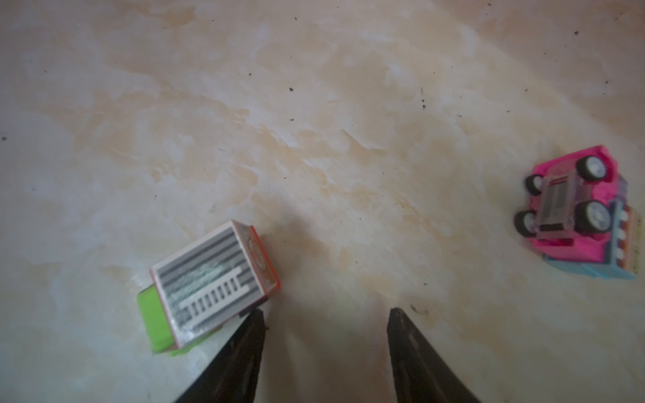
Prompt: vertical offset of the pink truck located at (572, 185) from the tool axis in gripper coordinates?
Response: Up by 45 mm.

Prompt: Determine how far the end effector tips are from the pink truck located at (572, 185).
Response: About 127 mm.

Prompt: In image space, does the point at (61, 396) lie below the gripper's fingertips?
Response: Yes.

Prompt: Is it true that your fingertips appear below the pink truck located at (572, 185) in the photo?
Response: Yes.

